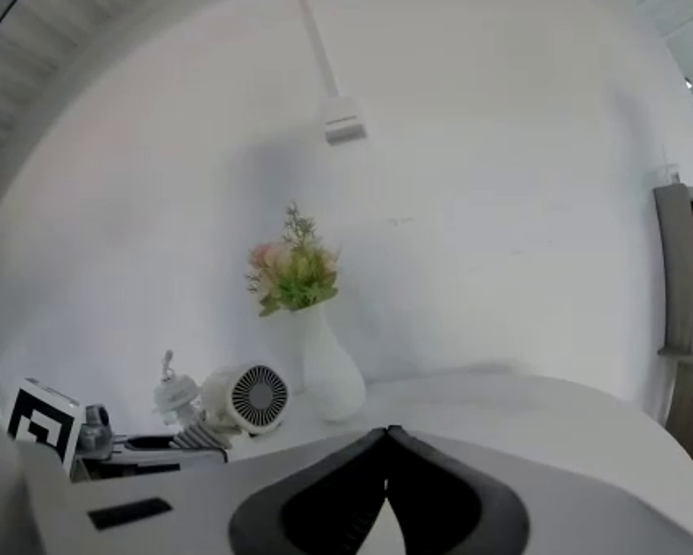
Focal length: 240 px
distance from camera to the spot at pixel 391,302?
52.7 cm
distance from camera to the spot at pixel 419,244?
51.8 cm
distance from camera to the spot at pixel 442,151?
50.7 cm
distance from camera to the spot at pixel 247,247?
55.3 cm
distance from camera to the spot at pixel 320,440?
31.8 cm
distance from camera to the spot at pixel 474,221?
50.4 cm
